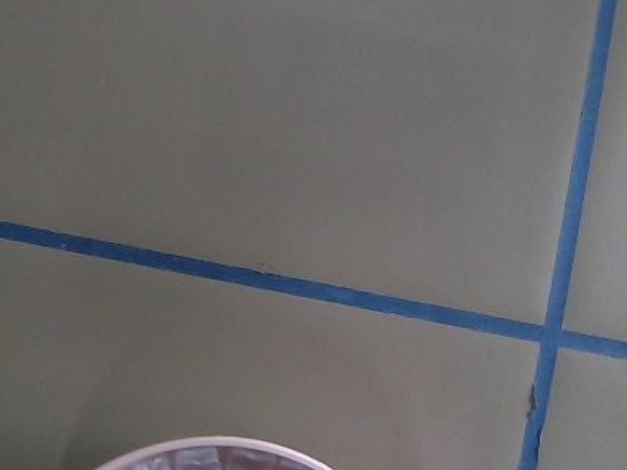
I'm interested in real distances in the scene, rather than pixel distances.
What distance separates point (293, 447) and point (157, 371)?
0.090 meters

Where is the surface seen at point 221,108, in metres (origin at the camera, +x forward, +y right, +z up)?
(0.411, -0.056, 0.076)

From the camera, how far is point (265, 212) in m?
0.406

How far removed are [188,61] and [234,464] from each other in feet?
0.770

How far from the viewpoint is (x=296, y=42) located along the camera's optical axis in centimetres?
41.4

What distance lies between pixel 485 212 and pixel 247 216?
0.463ft

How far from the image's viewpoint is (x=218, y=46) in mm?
414

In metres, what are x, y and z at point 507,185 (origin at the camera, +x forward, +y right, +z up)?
(0.407, 0.115, 0.029)

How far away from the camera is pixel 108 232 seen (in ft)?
1.332

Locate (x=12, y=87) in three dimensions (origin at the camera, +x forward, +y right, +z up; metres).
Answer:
(0.413, -0.182, 0.089)

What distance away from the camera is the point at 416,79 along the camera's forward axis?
1.352 feet

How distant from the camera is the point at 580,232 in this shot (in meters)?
0.405

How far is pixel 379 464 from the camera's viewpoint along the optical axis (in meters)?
0.394

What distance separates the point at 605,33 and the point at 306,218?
212 millimetres

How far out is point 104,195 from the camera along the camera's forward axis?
40.8 cm

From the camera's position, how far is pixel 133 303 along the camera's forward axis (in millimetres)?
402

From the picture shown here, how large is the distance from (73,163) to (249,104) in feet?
0.365

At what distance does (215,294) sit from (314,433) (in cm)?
9.9
